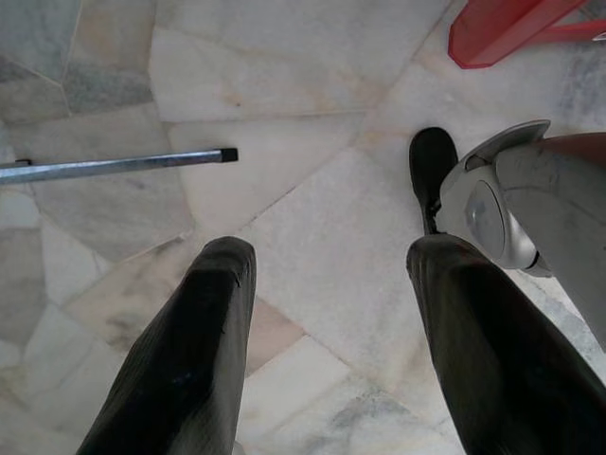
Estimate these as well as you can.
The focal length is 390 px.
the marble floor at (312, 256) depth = 26.3 inches
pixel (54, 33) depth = 25.2 inches
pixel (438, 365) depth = 3.6 inches
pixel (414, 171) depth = 23.4 inches
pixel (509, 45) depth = 17.7 inches
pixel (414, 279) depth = 4.3 inches
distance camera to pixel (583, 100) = 22.0 inches
